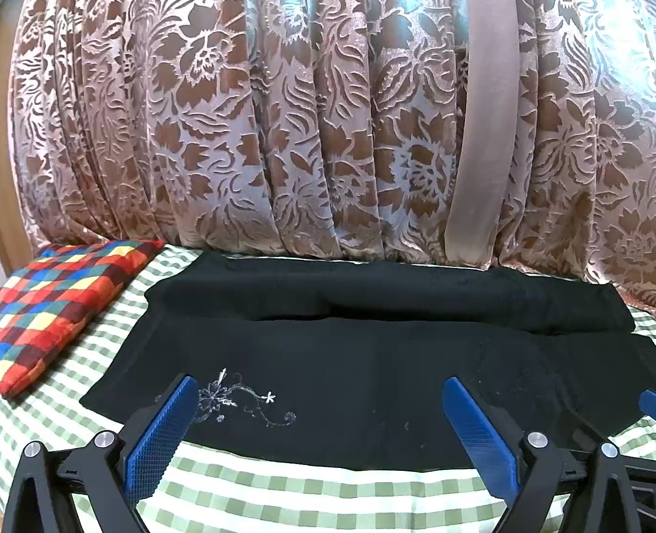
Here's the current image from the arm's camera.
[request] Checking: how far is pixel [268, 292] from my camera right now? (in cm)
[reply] 38.2 centimetres
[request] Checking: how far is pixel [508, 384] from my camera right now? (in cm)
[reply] 25.9 centimetres
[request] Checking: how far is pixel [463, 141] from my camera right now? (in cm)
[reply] 38.8 centimetres
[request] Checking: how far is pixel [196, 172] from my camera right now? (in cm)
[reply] 45.6 centimetres
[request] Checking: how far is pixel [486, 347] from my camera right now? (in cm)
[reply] 30.7 centimetres
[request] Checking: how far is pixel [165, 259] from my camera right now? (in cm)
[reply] 52.8 centimetres
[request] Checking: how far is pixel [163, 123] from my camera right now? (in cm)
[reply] 40.8 centimetres
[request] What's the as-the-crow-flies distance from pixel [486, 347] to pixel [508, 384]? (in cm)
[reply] 5.7 centimetres
